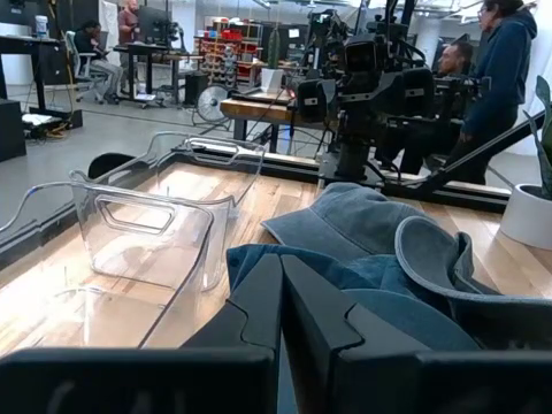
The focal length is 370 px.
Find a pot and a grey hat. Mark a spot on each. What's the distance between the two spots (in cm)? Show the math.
Pot: at (541, 222), depth ≈ 56.4 cm
Grey hat: at (344, 228), depth ≈ 45.2 cm
Difference in the image plane ≈ 33.1 cm
Depth difference = 56.4 - 45.2 = 11.2 cm
Total distance = √(difference in the image plane² + depth difference²) = √(33.1² + 11.2²) = 34.9 cm
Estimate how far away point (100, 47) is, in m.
4.353
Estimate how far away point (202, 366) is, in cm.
3.4
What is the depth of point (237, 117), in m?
1.865
